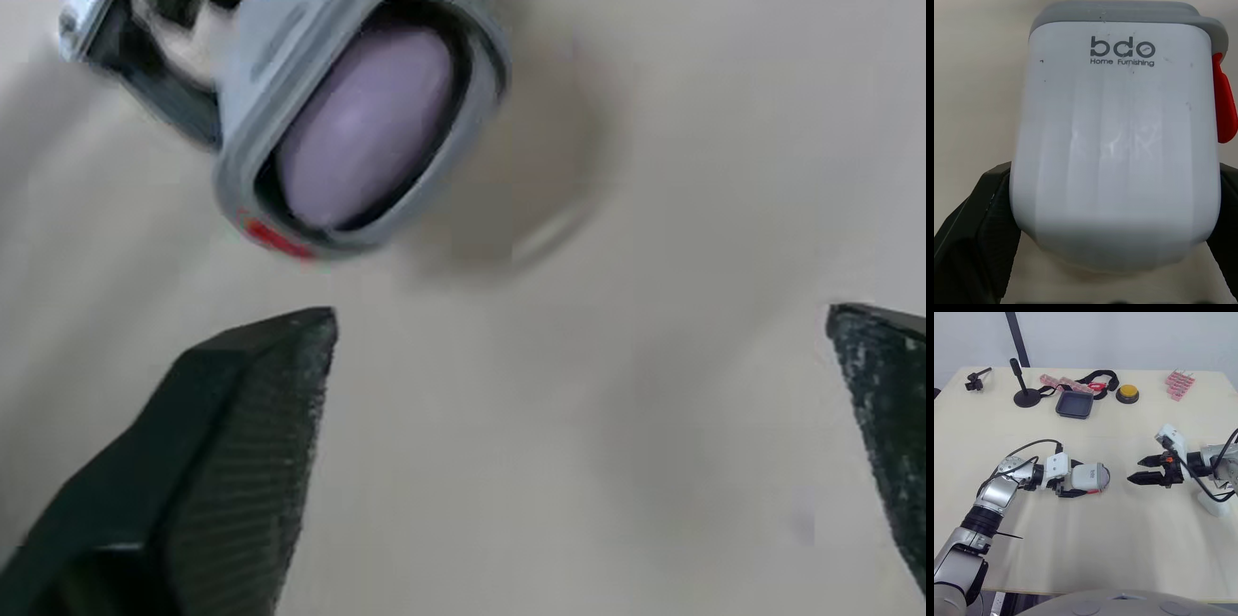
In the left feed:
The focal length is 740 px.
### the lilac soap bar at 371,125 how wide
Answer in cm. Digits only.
2.5

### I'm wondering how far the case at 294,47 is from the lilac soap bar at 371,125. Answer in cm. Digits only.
2.1

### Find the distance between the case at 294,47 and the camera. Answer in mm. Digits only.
142

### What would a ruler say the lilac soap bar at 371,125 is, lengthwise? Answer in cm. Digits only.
4.7

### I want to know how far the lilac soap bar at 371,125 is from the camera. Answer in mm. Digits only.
146

